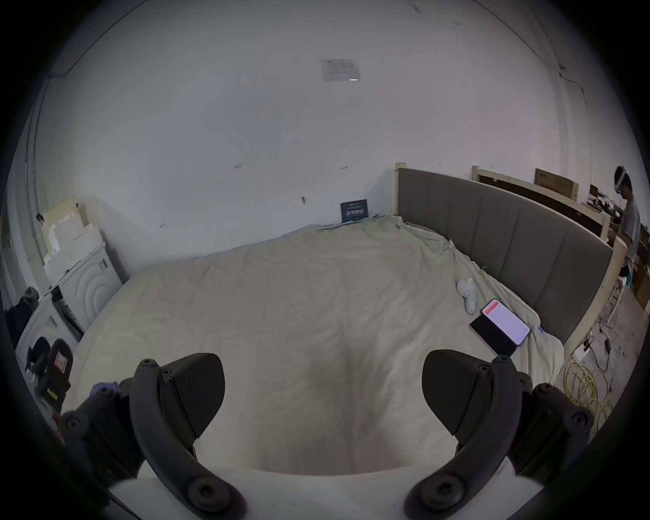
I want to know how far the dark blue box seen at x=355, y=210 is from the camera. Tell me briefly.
Somewhere near 121.4 cm.

